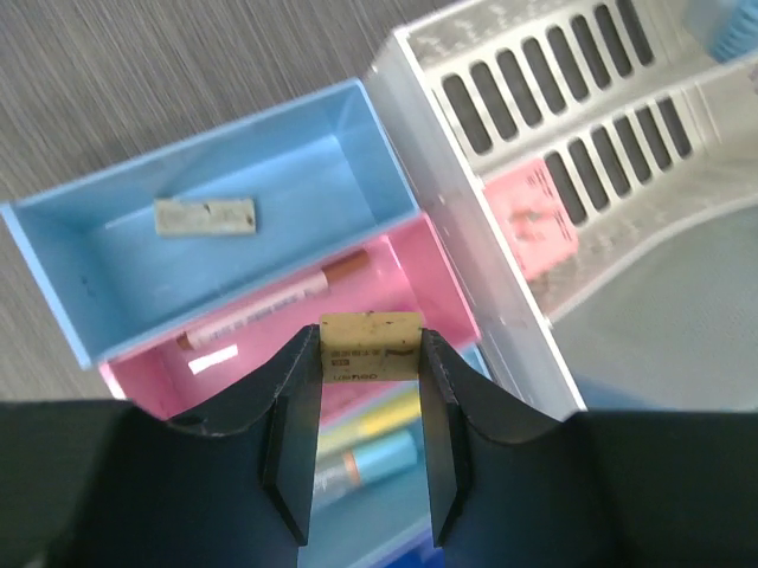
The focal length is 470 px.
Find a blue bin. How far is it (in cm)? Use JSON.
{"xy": [316, 166], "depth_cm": 29.2}
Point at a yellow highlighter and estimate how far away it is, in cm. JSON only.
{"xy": [400, 411], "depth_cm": 28.4}
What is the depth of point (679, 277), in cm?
28.0
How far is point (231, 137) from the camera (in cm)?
22.5
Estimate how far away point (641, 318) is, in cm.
27.3
